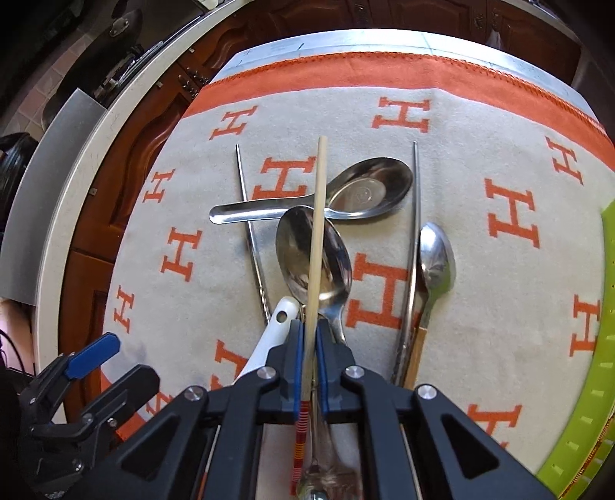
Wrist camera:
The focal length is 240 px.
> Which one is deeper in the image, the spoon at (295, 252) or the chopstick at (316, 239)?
The spoon.
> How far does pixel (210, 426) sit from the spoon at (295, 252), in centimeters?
9.7 cm.
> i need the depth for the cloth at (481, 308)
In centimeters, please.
10.9 cm.
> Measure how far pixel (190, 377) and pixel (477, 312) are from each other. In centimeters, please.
20.7 cm.
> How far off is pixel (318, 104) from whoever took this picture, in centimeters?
18.2 cm.
